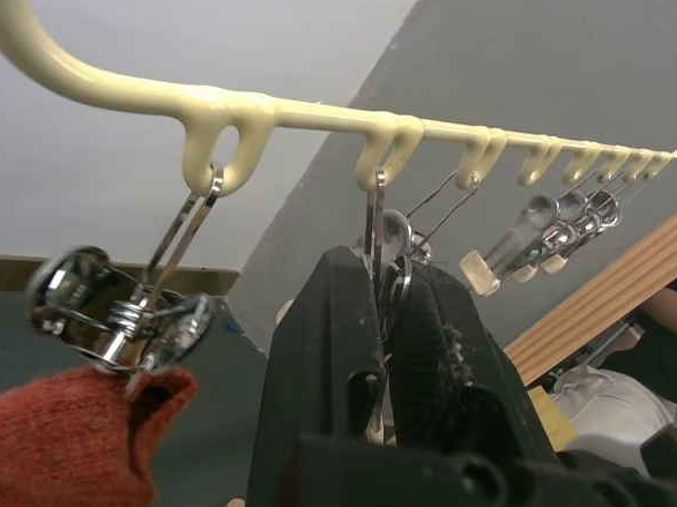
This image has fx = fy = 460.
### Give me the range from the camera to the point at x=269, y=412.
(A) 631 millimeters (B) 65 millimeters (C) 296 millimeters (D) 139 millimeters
(B)

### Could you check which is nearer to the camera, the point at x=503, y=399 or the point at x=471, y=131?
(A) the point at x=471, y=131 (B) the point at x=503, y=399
(B)

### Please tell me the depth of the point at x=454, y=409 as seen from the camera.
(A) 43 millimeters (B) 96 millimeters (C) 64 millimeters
(C)

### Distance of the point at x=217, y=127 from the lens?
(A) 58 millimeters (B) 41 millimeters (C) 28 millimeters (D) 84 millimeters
(D)

